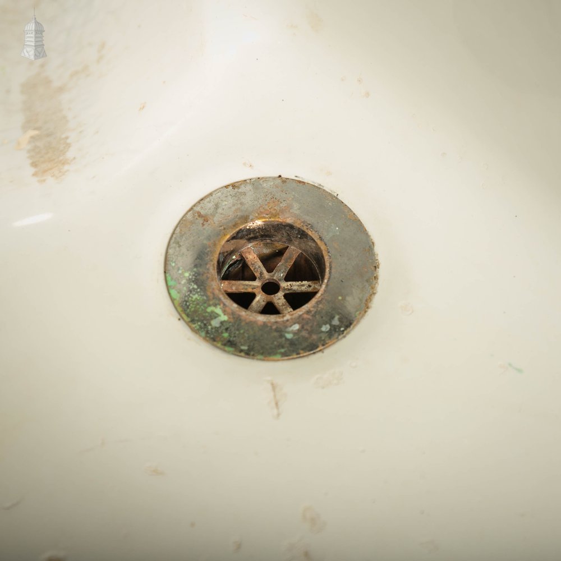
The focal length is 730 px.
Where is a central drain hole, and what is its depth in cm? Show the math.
Position in the image: (271, 267)
Edges: (218, 266), (325, 268)
Size in the image = sqrt((325 - 218)^2 + (268 - 266)^2) = 107 px
Real size ≈ 3.9 cm
Depth = focal length * real size / size in the image = 730 * 3.9 / 107 = 26.6 cm
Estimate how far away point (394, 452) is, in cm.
21.5
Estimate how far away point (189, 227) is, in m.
0.255
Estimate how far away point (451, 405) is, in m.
0.222
